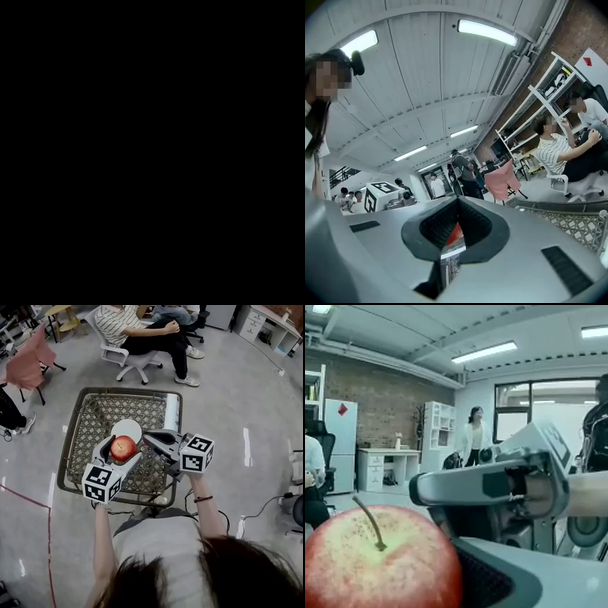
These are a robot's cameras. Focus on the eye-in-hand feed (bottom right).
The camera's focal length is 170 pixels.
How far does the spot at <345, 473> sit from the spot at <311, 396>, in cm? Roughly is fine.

Approximately 133 centimeters

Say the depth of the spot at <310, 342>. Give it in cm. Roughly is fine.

Approximately 182 centimeters

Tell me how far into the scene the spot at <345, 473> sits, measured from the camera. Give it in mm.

Approximately 2373 millimeters

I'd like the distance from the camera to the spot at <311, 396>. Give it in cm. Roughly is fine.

Approximately 177 centimeters

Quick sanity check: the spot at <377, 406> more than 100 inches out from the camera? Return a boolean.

True

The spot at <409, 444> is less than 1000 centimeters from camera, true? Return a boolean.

True

